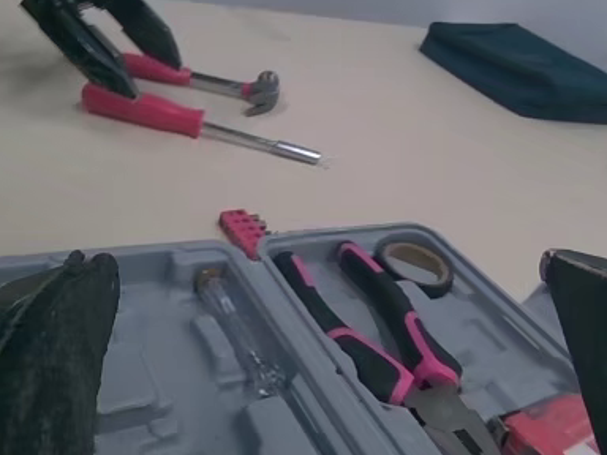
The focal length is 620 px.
Point <419, 433> sits 24.3 cm from the camera.
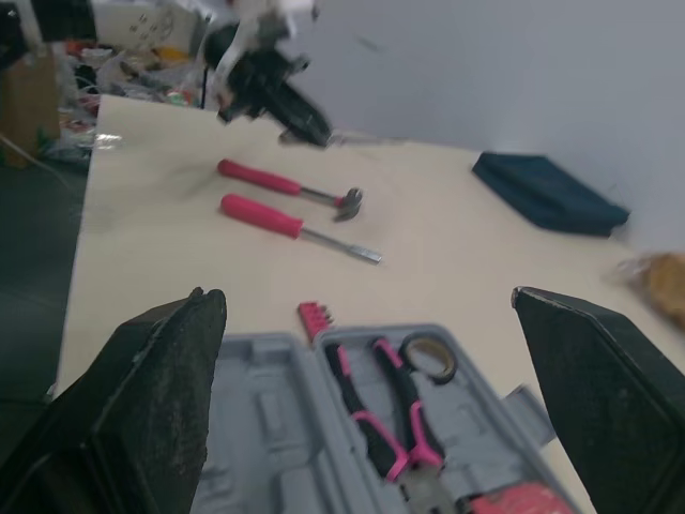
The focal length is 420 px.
Point <490, 196> sits 75.4 cm from the camera.
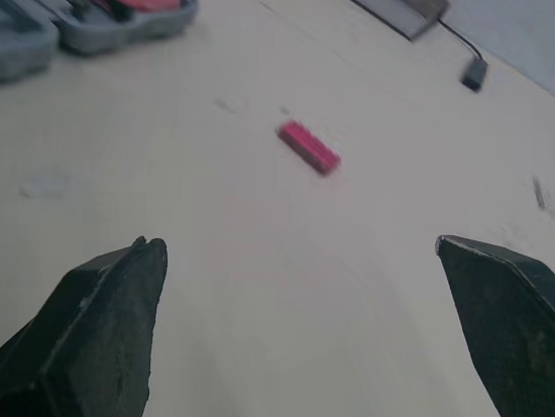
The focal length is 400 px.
Point <126, 22> sits 27.5 cm from the camera.
